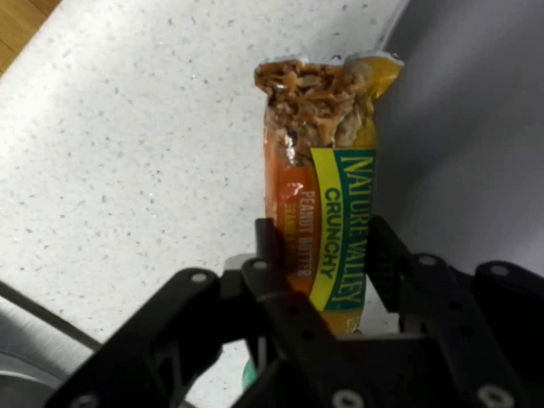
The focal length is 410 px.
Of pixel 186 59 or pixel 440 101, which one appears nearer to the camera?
pixel 186 59

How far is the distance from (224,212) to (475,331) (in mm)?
153

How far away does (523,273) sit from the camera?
123mm

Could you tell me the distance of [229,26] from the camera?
194mm

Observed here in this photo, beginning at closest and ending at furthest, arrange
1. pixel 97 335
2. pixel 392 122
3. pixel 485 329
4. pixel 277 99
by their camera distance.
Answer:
pixel 485 329 → pixel 277 99 → pixel 392 122 → pixel 97 335

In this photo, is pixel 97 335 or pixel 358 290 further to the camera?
pixel 97 335

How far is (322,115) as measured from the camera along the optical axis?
146 millimetres

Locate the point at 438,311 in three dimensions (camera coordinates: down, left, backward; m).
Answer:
(0.025, -0.038, -0.097)

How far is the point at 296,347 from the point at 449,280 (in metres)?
0.051

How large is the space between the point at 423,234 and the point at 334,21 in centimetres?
12.6

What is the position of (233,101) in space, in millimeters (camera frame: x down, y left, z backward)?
(-52, 20, -206)

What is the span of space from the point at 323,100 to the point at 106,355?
104 mm

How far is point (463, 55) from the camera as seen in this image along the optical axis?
21.1cm

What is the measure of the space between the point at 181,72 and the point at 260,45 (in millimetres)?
41

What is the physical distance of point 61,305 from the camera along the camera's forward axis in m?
0.231

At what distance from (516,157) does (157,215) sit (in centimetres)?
19.7

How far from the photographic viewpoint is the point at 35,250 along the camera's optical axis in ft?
0.715

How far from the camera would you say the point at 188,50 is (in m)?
0.195

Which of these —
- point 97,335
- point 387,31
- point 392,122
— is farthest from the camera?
point 97,335

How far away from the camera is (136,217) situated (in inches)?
8.65

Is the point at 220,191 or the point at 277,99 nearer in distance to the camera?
the point at 277,99

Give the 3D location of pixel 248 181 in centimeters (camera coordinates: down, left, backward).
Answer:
(-1.2, 1.3, -22.1)

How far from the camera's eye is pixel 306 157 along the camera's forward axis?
0.148 metres
